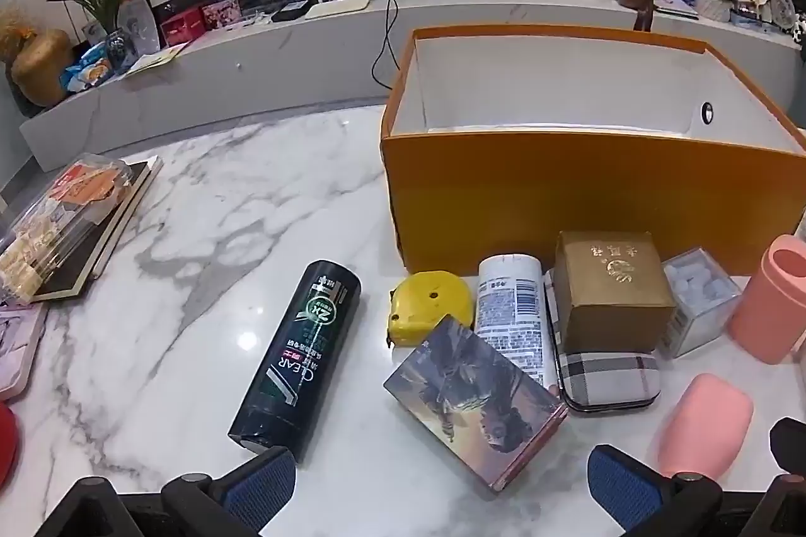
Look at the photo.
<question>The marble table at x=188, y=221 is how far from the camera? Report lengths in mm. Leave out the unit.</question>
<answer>412</answer>
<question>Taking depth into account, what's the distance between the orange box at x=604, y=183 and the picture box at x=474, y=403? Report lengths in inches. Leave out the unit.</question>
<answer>5.8</answer>
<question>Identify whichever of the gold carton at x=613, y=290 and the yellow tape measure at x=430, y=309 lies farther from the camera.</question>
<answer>yellow tape measure</answer>
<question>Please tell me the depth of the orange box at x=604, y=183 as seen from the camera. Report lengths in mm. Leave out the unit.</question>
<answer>252</answer>
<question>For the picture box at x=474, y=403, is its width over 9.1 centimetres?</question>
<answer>Nope</answer>
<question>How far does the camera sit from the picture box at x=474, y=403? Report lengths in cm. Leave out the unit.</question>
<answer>24.0</answer>
